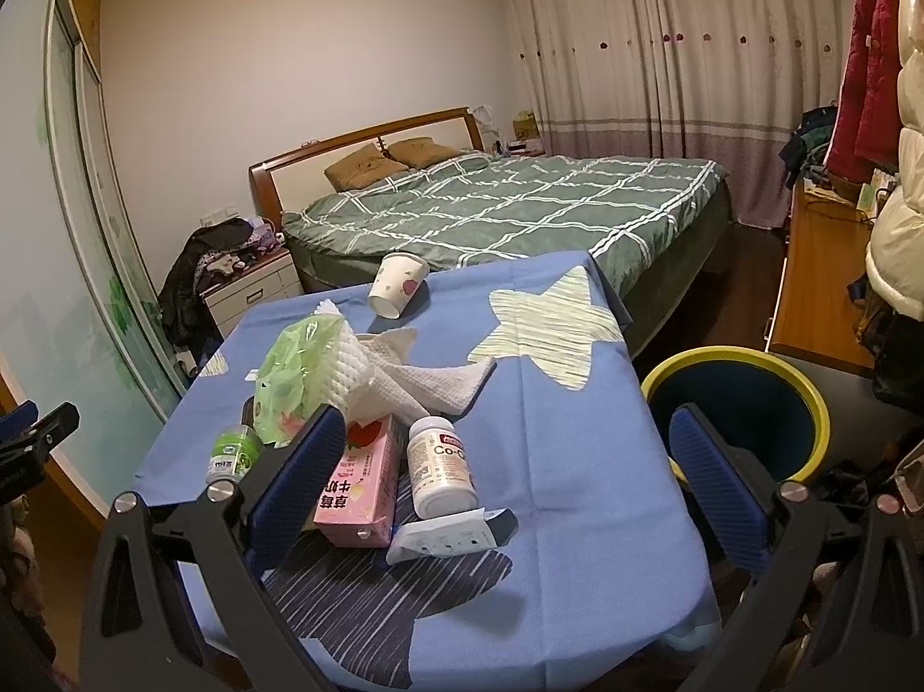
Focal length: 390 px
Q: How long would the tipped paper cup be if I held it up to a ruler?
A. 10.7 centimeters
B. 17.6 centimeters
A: A
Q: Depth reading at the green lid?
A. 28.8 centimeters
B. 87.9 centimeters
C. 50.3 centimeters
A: A
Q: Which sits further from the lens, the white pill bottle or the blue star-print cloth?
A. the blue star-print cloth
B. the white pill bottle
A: A
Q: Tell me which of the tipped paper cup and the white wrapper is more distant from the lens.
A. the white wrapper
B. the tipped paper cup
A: B
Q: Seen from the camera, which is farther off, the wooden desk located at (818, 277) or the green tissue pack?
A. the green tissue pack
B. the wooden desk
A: B
